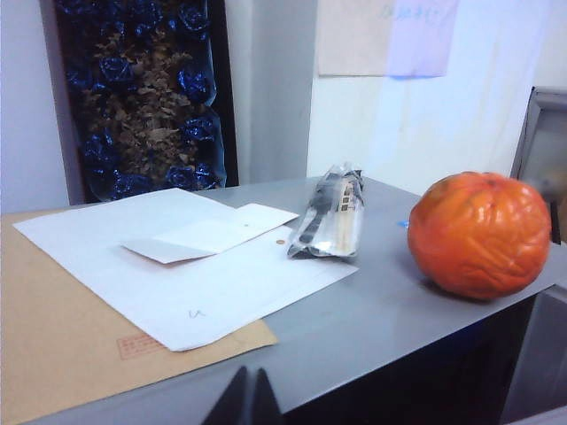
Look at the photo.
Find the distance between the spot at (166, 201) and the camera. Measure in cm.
36.6 cm
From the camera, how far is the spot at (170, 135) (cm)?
55.3 cm
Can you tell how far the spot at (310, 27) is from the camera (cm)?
56.9 cm
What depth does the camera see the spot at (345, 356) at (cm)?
18.7 cm
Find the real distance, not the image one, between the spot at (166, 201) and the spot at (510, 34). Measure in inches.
30.5 in
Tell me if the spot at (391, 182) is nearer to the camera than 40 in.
yes
